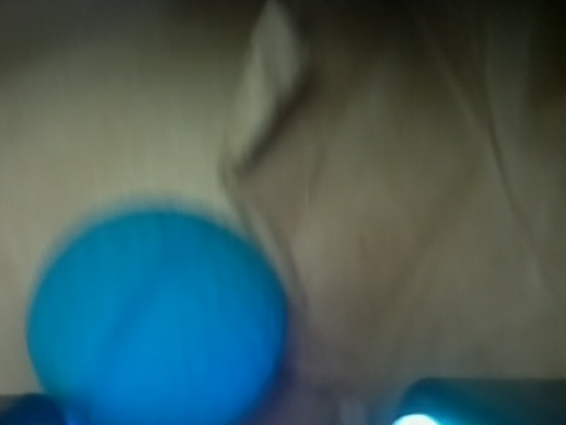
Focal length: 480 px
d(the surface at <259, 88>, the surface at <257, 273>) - 1.2 inches
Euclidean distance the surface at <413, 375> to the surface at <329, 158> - 1.7 inches
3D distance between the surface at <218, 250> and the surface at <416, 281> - 1.8 inches
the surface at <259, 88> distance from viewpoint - 3.1 inches
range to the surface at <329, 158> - 3.7 inches
